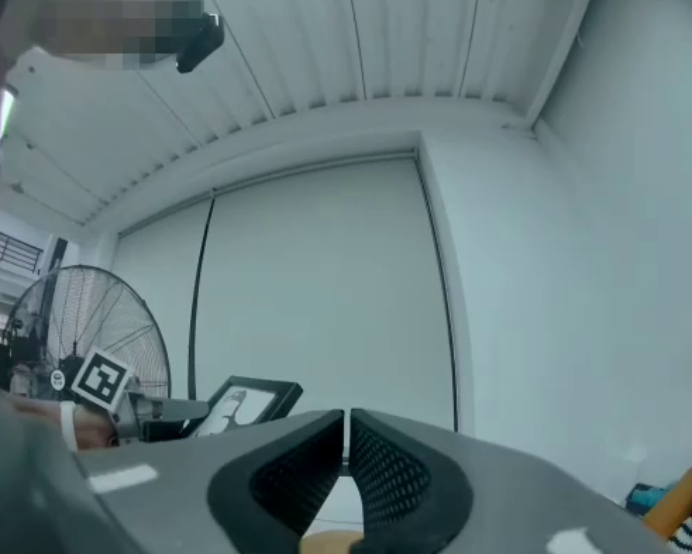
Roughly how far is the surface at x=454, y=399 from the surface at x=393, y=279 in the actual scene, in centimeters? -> I'd say 74.8 centimeters.
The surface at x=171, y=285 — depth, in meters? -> Looks like 1.532 meters.
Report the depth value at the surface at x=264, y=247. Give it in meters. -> That's 1.447 meters.
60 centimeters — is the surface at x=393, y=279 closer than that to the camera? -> No.
